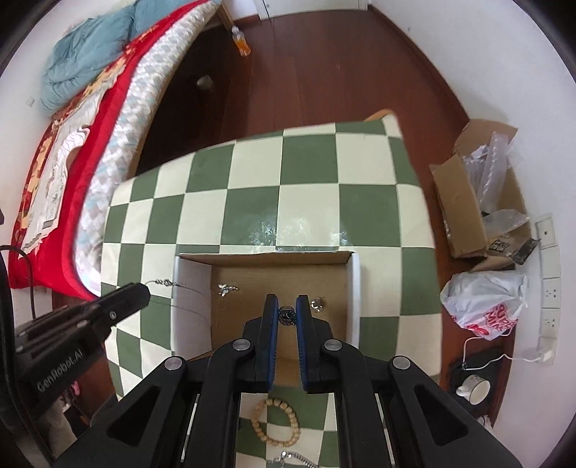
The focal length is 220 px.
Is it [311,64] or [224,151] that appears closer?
[224,151]

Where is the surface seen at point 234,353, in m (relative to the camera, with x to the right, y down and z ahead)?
(-0.018, 0.038, 0.070)

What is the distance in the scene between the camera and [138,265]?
313 millimetres

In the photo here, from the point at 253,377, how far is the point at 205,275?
0.219 m

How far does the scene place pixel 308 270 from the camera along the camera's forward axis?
0.835 ft

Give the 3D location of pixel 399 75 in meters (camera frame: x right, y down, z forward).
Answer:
(0.579, -0.868, 0.781)

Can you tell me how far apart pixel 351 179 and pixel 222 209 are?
0.176 meters

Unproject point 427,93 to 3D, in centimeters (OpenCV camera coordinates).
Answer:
(69.9, -75.0, 73.4)

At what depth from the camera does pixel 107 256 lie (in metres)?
0.339

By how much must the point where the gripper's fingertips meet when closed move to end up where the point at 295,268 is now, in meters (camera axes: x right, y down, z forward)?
(0.010, -0.009, 0.129)

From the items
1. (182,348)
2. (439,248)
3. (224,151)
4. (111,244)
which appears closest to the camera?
(182,348)

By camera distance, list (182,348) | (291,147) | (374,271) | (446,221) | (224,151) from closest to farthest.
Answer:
(182,348), (374,271), (291,147), (224,151), (446,221)

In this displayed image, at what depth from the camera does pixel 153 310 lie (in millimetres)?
292

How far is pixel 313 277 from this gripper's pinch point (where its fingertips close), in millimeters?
127

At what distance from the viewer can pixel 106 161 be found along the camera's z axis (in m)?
0.398

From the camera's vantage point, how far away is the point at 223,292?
0.885 feet

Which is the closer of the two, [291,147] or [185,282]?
[185,282]

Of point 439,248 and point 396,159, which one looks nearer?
point 396,159

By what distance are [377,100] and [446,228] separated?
0.641 metres

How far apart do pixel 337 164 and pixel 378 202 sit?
7.3 cm

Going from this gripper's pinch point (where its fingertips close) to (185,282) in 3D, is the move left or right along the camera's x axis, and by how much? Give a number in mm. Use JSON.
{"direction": "left", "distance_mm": 111}

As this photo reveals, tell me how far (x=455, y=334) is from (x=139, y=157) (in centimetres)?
114.8

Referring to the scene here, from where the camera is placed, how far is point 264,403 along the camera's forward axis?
0.758ft

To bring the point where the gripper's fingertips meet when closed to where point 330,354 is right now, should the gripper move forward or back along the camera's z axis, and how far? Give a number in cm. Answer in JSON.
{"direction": "back", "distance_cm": 5.9}

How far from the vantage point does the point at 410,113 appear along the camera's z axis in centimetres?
73.3

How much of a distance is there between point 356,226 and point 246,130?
81.7cm

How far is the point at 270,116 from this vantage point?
0.856m
